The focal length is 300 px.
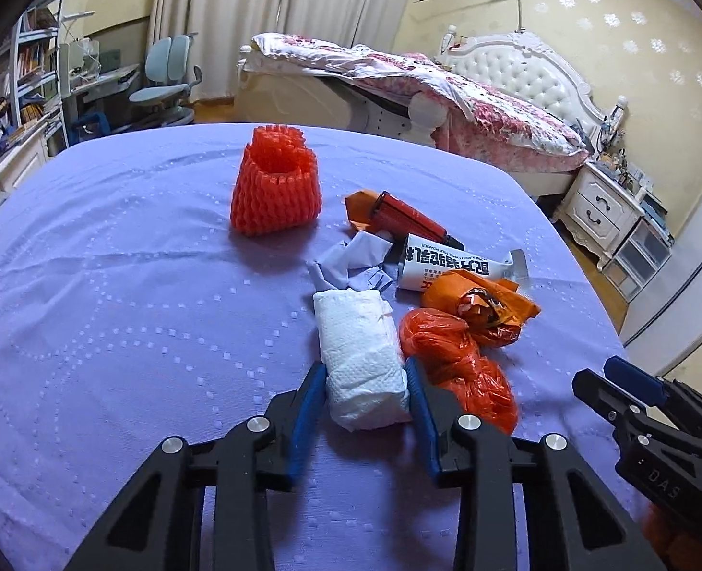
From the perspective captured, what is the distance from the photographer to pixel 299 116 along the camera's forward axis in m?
1.09

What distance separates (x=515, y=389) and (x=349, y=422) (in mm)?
103

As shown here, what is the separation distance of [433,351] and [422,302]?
2.15 inches

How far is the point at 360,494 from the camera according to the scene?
0.328ft

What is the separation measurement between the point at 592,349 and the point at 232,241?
285mm

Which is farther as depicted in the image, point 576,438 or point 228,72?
point 228,72

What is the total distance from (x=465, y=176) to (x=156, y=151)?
383mm

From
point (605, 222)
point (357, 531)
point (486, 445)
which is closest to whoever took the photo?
point (486, 445)

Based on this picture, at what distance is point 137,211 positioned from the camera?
192 millimetres

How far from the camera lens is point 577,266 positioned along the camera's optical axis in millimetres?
252

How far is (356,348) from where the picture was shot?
112 millimetres

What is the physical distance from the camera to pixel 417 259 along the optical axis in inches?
6.89

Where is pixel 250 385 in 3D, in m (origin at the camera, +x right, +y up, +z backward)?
(-0.047, -0.046, -0.125)

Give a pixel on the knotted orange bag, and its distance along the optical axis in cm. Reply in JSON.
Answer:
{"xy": [458, 362], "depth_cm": 11.0}

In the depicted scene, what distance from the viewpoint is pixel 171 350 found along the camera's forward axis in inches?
5.00

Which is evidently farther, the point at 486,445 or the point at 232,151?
the point at 232,151

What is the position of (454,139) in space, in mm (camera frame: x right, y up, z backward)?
(267, 384, -672)

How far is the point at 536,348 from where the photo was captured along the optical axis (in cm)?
16.8
